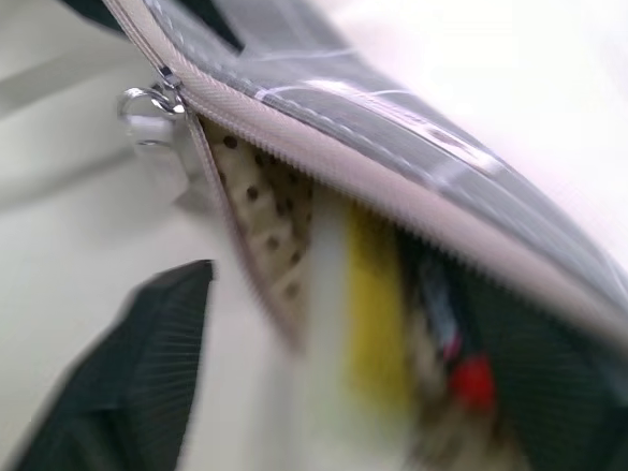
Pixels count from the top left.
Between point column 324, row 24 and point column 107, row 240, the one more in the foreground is point column 107, row 240.
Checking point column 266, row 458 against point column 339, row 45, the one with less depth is point column 266, row 458.
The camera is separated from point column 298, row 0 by 20cm.
